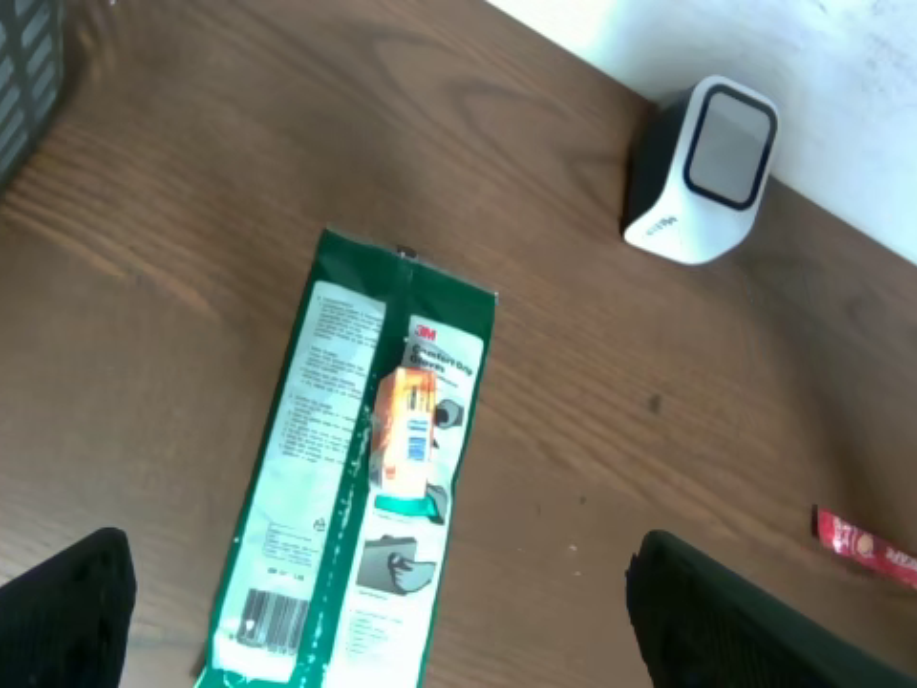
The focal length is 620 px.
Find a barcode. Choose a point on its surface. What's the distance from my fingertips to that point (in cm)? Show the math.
Where the fingertips would meet: pixel (370, 564), depth ≈ 9.5 cm
Barcode: pixel (272, 618), depth ≈ 35.7 cm
Forward = object depth − fingertip depth = 35.7 − 9.5 = 26.2 cm
Right of the fingertips ≈ -5.9 cm
Down from the fingertips ≈ 12.4 cm
Total distance = √(forward² + right² + down²) = √(26.2² + (-5.9)² + 12.4²) = 29.6 cm
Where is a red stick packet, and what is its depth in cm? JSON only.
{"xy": [854, 543], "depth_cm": 52.9}
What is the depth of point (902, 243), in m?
0.63
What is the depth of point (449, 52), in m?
0.50
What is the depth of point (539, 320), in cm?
47.6
